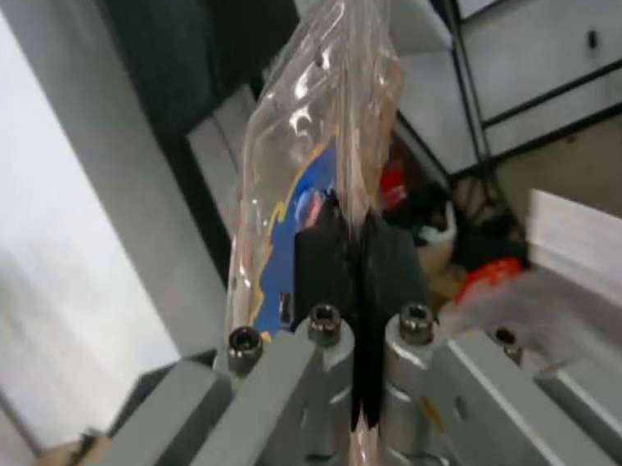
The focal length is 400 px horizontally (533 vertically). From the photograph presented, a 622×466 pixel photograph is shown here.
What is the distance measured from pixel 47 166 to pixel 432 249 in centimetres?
174.7

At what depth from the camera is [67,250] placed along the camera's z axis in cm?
76.8

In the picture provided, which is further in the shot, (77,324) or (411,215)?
(411,215)

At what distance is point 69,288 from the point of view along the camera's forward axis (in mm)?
808

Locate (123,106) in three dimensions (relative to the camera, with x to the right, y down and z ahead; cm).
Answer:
(-37.6, -19.1, 79.3)

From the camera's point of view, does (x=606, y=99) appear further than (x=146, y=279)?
Yes

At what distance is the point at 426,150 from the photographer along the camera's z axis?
2.75 m

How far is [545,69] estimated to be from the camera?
2.60m

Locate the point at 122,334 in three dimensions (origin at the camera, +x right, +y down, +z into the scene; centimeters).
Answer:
(-39.3, 15.9, 83.0)

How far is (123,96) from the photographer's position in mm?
798

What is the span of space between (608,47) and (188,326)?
2.90 m

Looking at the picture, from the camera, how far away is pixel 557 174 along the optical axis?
2.42 meters

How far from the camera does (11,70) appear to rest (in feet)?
2.08

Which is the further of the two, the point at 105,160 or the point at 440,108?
the point at 440,108

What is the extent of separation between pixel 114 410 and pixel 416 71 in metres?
2.40

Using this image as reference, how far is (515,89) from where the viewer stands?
2.68 m

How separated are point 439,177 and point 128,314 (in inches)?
93.68
